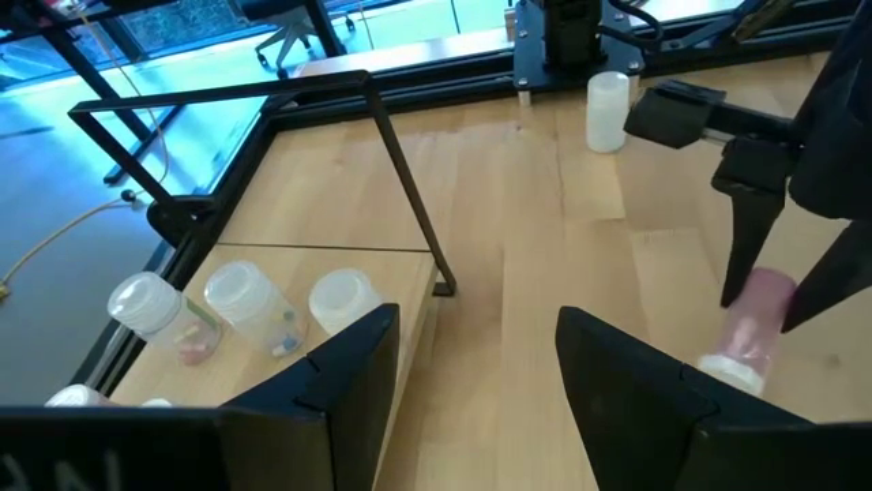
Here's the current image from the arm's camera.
**pointing at the small pink bottle seen at <737, 366>: required horizontal and vertical move
Measure in millimeters. A rough figure will do. Don't use digits.**
One hundred thirty-one millimetres right, sixty-seven millimetres down.

**Tell me how much farther the gripper must advance to line up with the small pink bottle seen at <737, 366>. Measure in millimeters. A rough figure will do. Don't use digits.**
Eighty millimetres.

**How far off are the gripper fingertips from the white bottle seen at <150, 306>? Measure in millimeters. A rough figure will do. Don't use digits.**
Two hundred thirty-two millimetres.

